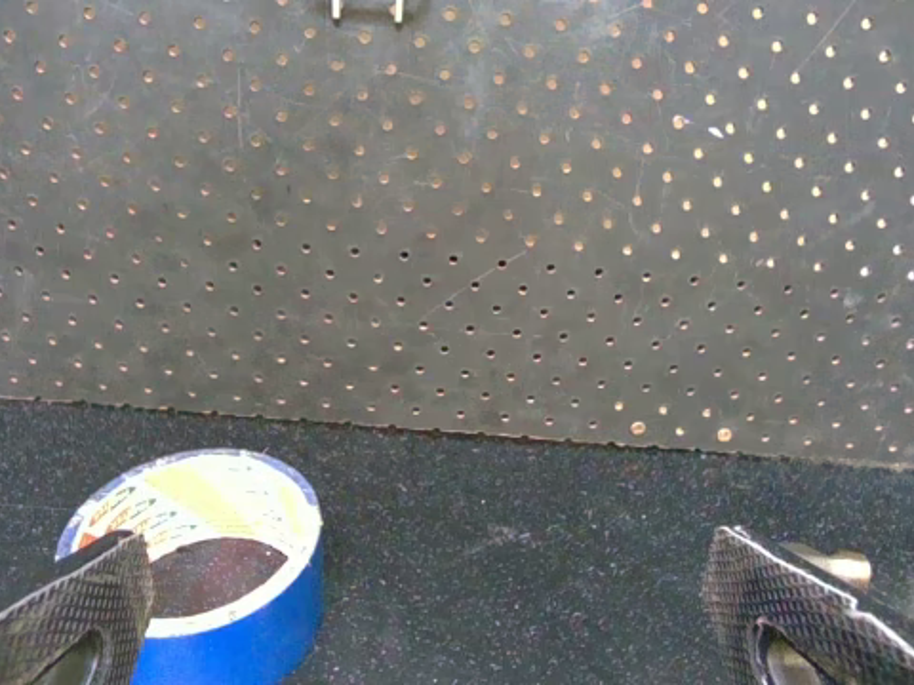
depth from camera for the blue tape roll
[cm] ~21.3 centimeters
